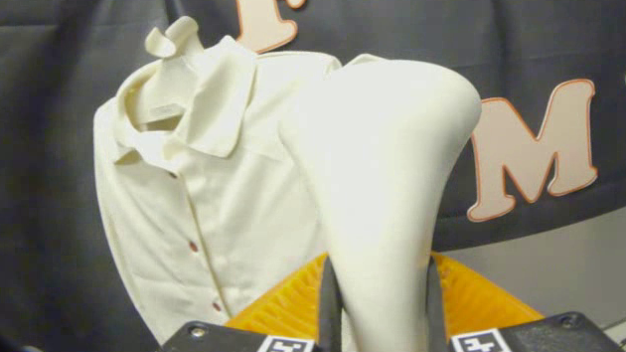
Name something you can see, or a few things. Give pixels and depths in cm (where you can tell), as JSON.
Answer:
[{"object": "cream collared button-front shirt", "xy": [196, 194], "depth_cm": 35.7}, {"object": "table", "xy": [617, 264], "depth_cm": 30.8}, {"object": "booth wall", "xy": [20, 75]}, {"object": "smooth cream plastic garment steamer", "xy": [384, 164]}]

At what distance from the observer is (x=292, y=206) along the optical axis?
330 mm

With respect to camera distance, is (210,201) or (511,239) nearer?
(210,201)

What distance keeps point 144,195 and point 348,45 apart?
55.7cm

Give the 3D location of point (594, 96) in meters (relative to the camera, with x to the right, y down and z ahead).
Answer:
(0.648, -0.178, 0.509)

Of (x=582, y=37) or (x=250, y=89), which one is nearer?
(x=250, y=89)

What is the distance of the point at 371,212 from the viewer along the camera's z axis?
0.115 meters

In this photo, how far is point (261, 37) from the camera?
2.375 feet

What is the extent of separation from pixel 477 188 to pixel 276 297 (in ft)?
2.251

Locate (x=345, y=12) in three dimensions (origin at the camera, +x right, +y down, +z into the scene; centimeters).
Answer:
(6.0, -42.6, 64.4)

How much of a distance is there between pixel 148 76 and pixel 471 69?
2.056ft

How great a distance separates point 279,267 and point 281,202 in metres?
0.090

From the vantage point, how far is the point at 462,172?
676 millimetres

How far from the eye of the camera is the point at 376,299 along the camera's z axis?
11.2 cm

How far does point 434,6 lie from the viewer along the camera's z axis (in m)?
0.575

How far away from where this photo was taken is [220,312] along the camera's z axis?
0.395 meters

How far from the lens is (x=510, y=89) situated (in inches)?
22.85
